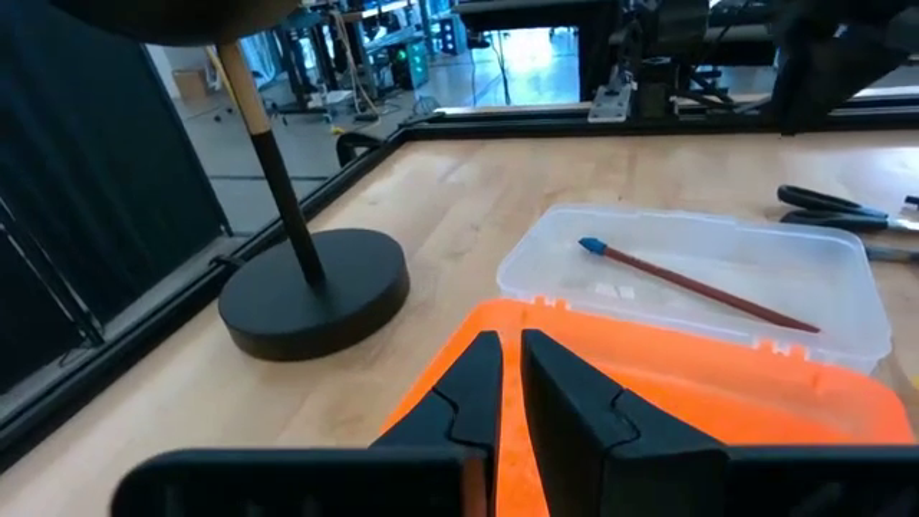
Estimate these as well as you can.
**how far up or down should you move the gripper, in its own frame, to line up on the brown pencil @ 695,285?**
7.4cm down.

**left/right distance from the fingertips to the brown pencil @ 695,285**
15.8cm to the right.

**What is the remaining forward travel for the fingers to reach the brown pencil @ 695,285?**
Approximately 21.6cm.

